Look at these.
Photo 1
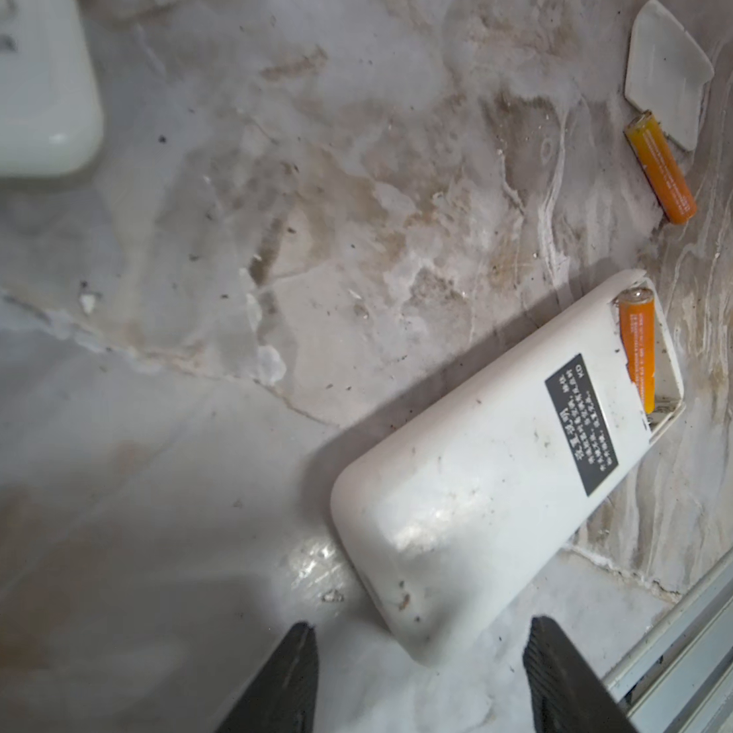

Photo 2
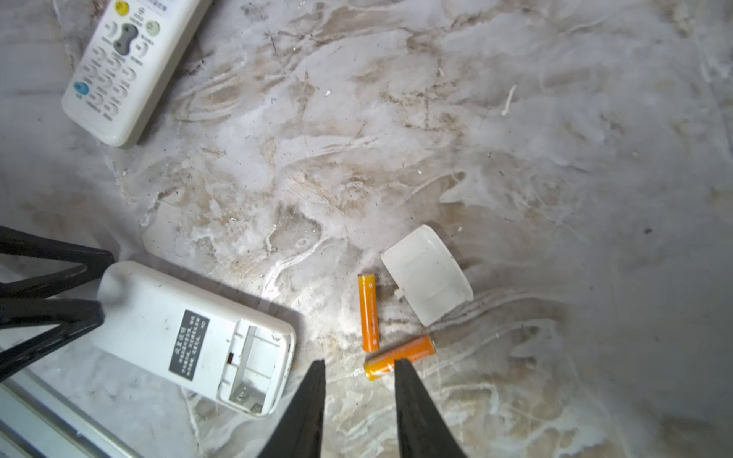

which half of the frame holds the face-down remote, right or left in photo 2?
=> Left.
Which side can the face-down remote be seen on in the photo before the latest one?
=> Right.
